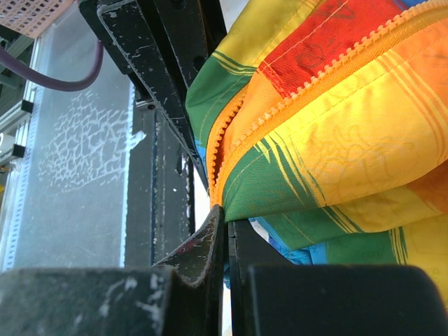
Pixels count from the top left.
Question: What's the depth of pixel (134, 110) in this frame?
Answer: 49.1 centimeters

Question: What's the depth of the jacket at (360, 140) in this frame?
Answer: 10.9 centimeters

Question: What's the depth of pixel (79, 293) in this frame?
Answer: 3.3 centimeters

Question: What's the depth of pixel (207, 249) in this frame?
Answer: 9.0 centimeters

